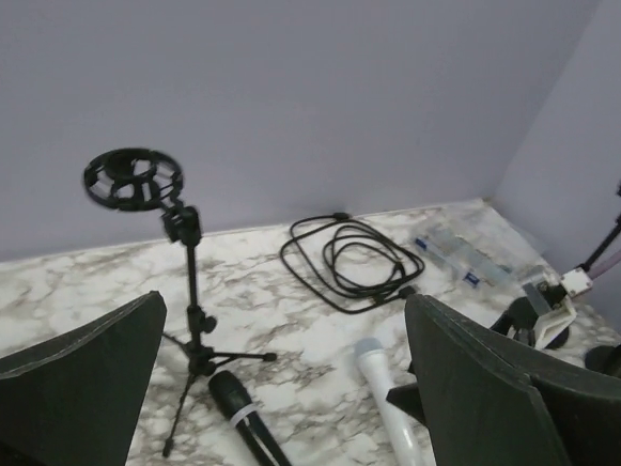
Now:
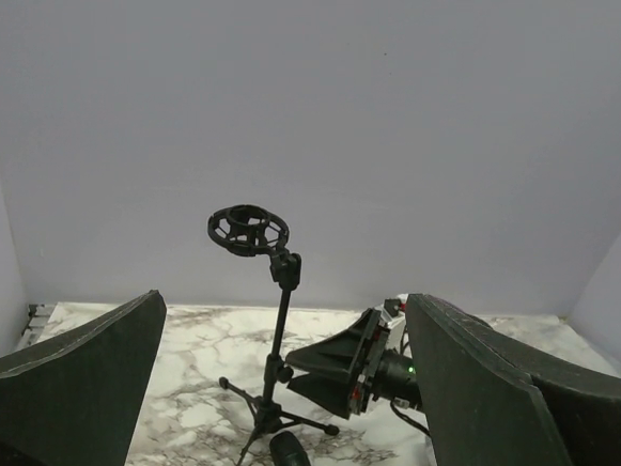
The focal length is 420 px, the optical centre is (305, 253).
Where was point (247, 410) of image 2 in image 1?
[181, 354]
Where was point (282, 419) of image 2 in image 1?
[217, 359]
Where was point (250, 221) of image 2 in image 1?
[136, 168]
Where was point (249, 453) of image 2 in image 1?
[189, 396]
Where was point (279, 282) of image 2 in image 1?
[180, 240]
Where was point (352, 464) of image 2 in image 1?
[292, 385]
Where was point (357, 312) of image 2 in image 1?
[286, 226]
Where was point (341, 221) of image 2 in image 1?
[253, 135]
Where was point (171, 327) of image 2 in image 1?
[85, 277]
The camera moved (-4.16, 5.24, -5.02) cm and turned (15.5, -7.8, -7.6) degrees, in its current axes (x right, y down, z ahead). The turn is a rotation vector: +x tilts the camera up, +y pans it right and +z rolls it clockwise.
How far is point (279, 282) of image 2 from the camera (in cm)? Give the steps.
In image 1: (180, 240)
Lens distortion: small
Corrected for the turn = (180, 240) rotated by (-15.5, 7.8, 7.6) degrees = (233, 341)
Disparity in y = 341 - 282 = 59 px
Pixels from centre = 341 - 253 = 88 px
Depth = (focal length * move down - pixels from centre * move ahead) / disparity = (420 * 5.24 - 88 * (-5.02)) / 59 = (2200.8 - (-441.76)) / 59 = 2642.56 / 59 = 44.8 cm
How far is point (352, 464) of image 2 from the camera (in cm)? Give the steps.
In image 1: (292, 385)
Lens distortion: small
Corrected for the turn = (292, 385) rotated by (-15.5, 7.8, 7.6) degrees = (324, 526)
Disparity in y = 526 - 464 = 62 px
Pixels from centre = 526 - 253 = 273 px
Depth = (focal length * move down - pixels from centre * move ahead) / disparity = (420 * 5.24 - 273 * (-5.02)) / 62 = (2200.8 - (-1370.46)) / 62 = 3571.26 / 62 = 57.6 cm
